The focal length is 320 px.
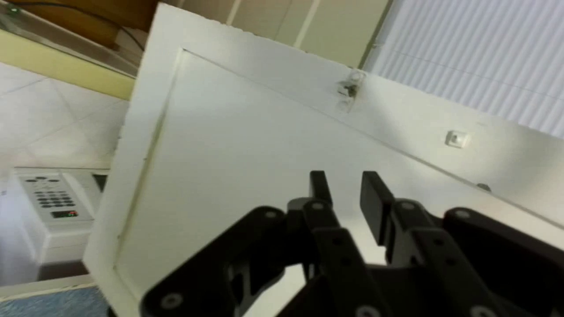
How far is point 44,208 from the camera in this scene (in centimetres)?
44.9

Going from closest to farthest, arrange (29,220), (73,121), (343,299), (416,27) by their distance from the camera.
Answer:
(343,299) → (416,27) → (29,220) → (73,121)

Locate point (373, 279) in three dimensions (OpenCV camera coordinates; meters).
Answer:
(0.022, 0.029, 0.079)

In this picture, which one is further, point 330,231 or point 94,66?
point 94,66

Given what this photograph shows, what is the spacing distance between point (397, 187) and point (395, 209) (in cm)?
6.0

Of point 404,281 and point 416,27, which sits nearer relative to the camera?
point 404,281

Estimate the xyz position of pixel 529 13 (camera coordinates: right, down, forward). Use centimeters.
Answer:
(19.9, -11.9, 26.3)

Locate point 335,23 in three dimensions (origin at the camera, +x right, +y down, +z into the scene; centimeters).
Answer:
(5.2, -14.0, 33.2)

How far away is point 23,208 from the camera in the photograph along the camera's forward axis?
1.490 ft

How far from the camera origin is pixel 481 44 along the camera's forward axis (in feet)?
0.918

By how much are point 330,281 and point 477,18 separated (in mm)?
299

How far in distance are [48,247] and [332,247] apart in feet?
1.535

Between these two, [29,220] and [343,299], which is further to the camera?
[29,220]

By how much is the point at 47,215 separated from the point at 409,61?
0.491m

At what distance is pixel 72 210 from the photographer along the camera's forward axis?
0.474 m

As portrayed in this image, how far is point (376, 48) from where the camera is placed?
1.045 ft

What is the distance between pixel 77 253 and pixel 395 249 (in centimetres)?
47.8

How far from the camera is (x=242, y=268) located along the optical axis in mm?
98

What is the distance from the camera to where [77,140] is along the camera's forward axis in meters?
0.591

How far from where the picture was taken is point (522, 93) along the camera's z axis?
0.266 meters

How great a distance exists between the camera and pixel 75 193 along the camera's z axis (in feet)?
1.665

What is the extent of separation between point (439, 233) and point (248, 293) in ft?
0.209

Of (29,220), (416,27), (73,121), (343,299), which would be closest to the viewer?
(343,299)
